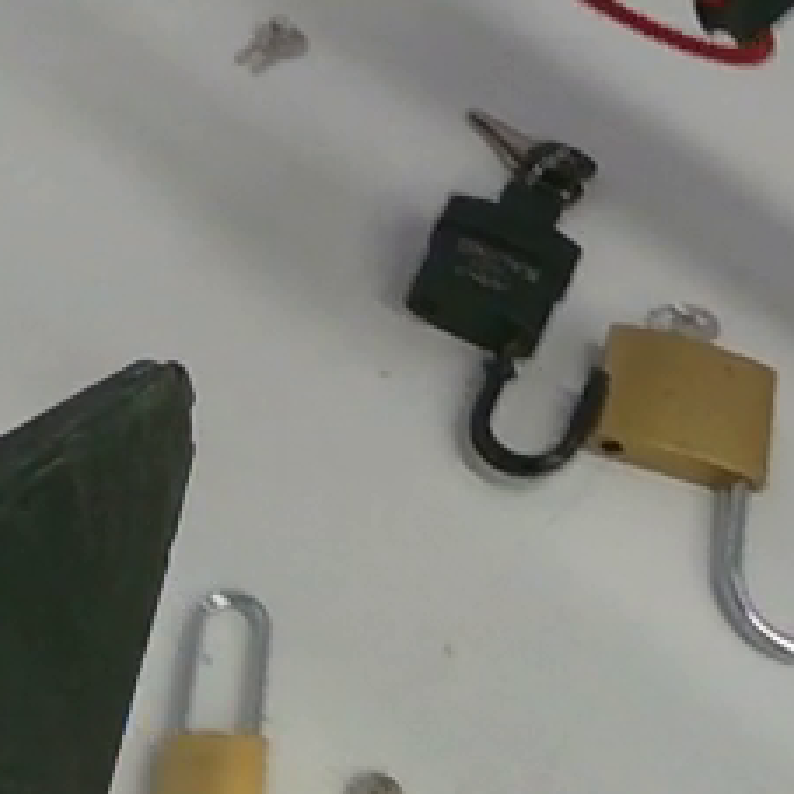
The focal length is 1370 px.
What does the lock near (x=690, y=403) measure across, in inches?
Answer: about 2.4 in
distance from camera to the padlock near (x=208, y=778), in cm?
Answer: about 36.8 cm
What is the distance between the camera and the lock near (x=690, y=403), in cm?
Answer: about 49.7 cm
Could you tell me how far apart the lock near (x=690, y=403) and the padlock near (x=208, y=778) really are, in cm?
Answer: about 21.0 cm
